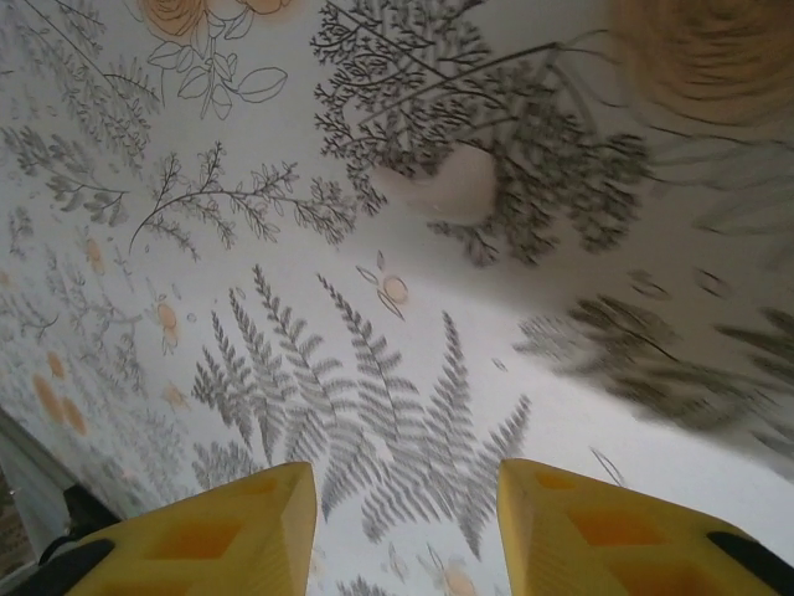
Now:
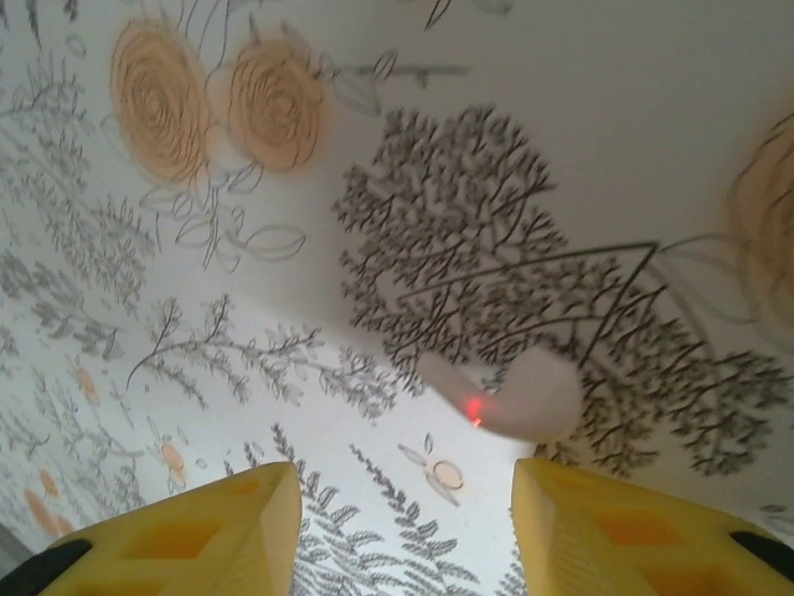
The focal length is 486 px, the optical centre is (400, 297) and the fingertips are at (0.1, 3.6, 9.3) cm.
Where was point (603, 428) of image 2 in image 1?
[516, 222]
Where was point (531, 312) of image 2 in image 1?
[463, 120]
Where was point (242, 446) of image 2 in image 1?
[227, 292]
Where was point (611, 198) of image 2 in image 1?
[523, 7]
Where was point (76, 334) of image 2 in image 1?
[86, 204]
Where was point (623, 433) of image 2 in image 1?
[531, 225]
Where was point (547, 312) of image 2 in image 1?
[475, 118]
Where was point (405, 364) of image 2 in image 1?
[363, 186]
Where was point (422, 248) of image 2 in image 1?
[380, 73]
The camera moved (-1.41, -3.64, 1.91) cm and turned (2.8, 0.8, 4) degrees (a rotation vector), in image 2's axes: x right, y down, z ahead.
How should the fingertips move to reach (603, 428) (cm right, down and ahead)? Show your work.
Match in image 1: (516, 222)
Lens distortion: small
Without the rotation = (516, 222) rotated by (-2.8, -0.8, -4) degrees = (503, 239)
Disparity in y = 239 - 428 = -189 px
Pixels from centre = 239 - 297 = -58 px
Depth = (focal length * move down - pixels from centre * move ahead) / disparity = (486 * (-3.64) - (-58) * 1.91) / (-189) = (-1769.04 - (-110.78)) / (-189) = -1658.26 / (-189) = 8.8 cm
Right of the camera = (x - centre x) * depth / focal length = (603 - 400) * 8.8 / 486 = 3.7 cm
Down from the camera = (y - centre y) * depth / focal length = (428 - 297) * 8.8 / 486 = 2.4 cm
Offset = (right, down, depth) - fingertips = (3.7, 2.4, 8.8) - (0.1, 3.6, 9.3) = (3.6, -1.2, -0.5) cm
Would the fingertips close on that exact spot? maybe
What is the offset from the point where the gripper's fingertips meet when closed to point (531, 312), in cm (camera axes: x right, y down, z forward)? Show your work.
Match in image 1: (463, 120)
Lens distortion: small
Without the rotation = (463, 120) rotated by (-2.8, -0.8, -4) degrees = (444, 143)
Disparity in y = 143 - 312 = -169 px
Pixels from centre = 143 - 297 = -154 px
Depth = (focal length * move down - pixels from centre * move ahead) / disparity = (486 * (-3.64) - (-154) * 1.91) / (-169) = (-1769.04 - (-294.14)) / (-169) = -1474.9 / (-169) = 8.7 cm
Right of the camera = (x - centre x) * depth / focal length = (531 - 400) * 8.7 / 486 = 2.3 cm
Down from the camera = (y - centre y) * depth / focal length = (312 - 297) * 8.7 / 486 = 0.3 cm
Offset = (right, down, depth) - fingertips = (2.3, 0.3, 8.7) - (0.1, 3.6, 9.3) = (2.2, -3.3, -0.6) cm
Would the fingertips close on that exact spot? no
